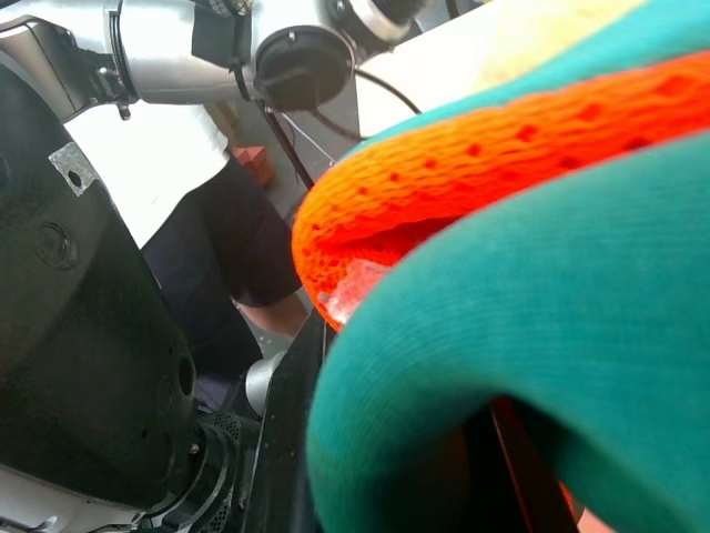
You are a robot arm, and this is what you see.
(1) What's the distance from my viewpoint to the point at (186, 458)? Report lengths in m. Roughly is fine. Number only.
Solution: 0.31
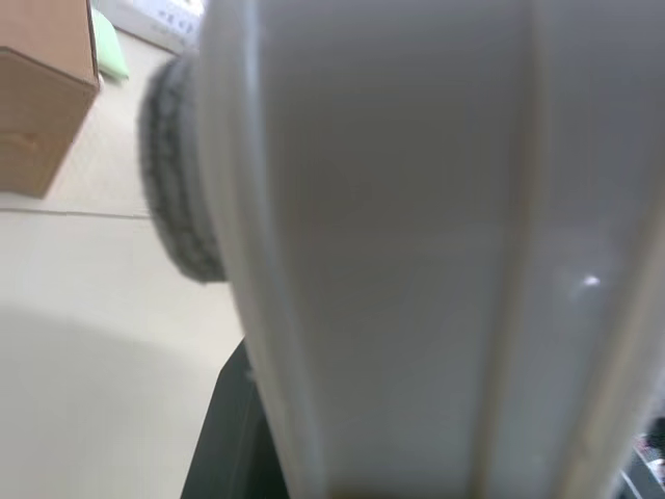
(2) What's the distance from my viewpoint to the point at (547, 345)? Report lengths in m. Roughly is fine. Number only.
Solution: 0.05
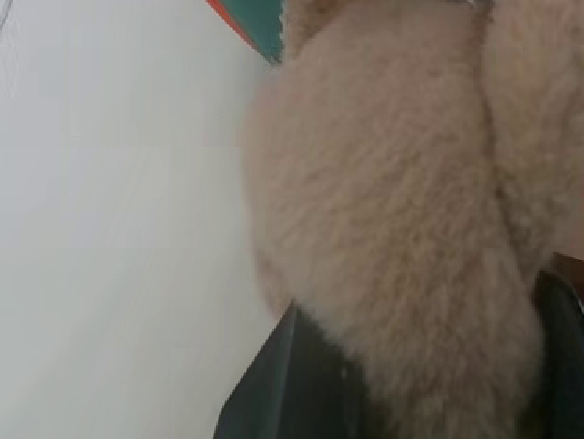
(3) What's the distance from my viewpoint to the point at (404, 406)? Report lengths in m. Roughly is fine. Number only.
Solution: 0.07
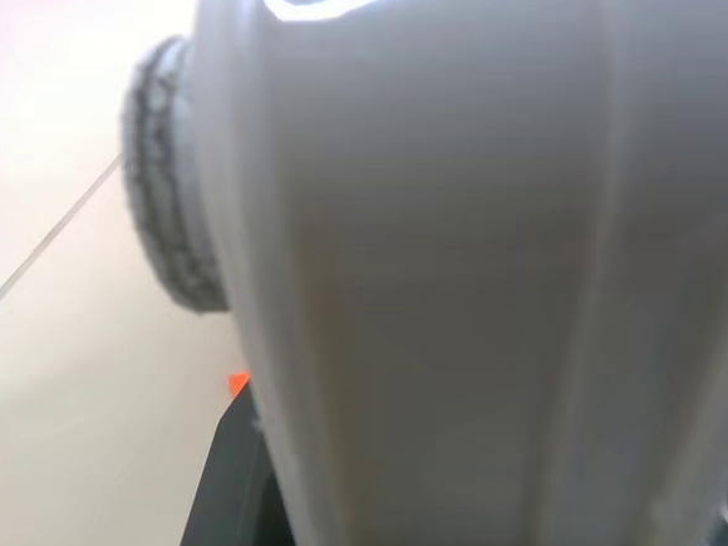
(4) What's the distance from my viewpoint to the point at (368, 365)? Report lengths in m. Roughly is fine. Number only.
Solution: 0.05
